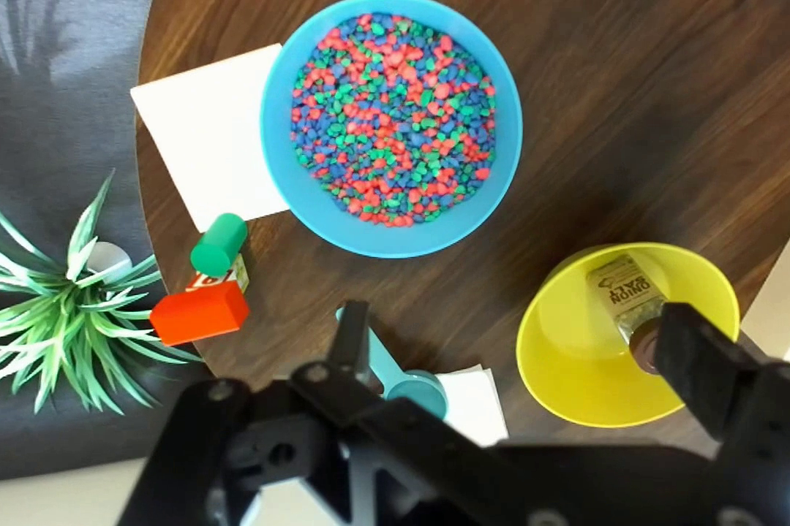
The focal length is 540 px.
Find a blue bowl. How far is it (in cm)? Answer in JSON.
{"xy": [390, 245], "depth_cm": 40.2}
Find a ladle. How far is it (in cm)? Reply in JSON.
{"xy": [381, 359], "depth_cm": 48.8}
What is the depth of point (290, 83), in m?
0.36
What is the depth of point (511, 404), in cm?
54.5
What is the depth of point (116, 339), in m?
1.05
